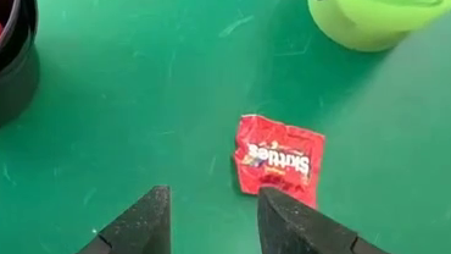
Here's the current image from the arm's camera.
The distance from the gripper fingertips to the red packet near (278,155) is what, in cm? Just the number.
24.6
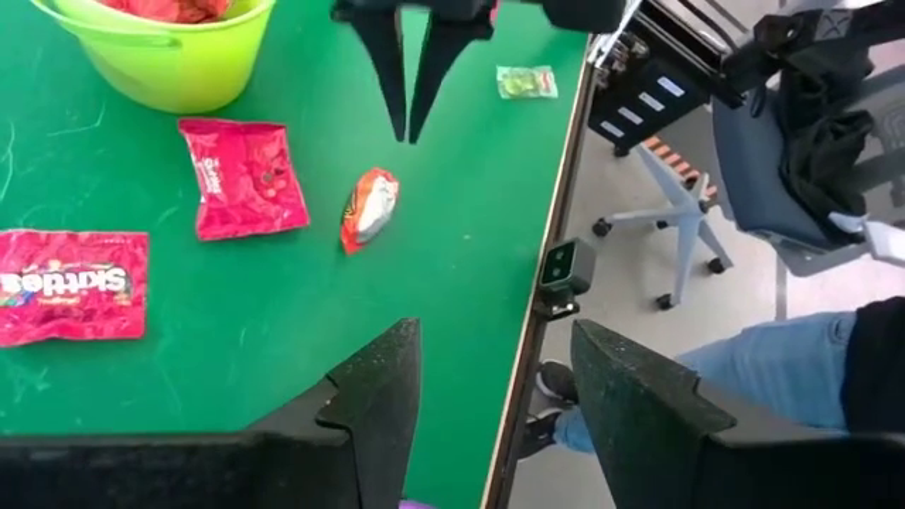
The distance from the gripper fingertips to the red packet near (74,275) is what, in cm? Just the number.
30.7
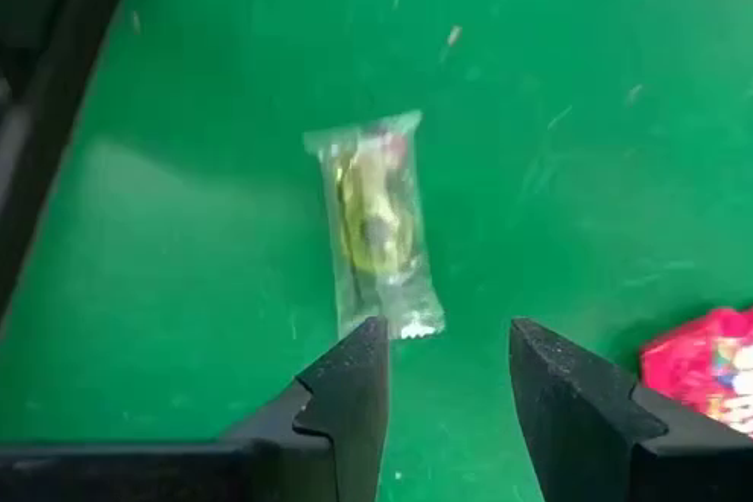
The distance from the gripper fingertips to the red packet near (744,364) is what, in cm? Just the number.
12.5
